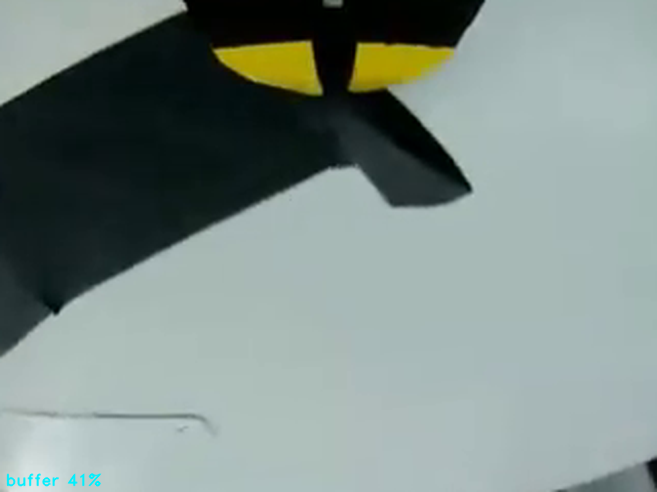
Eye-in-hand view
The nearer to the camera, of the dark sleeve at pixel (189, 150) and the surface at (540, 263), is the dark sleeve at pixel (189, 150).
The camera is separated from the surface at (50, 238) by 0.24 m.
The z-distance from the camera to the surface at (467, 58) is 0.18 m.
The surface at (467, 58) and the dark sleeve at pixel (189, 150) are 0.14 m apart.
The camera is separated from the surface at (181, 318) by 0.30 m.
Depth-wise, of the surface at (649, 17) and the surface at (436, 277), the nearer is the surface at (649, 17).
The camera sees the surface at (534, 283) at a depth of 0.29 m.
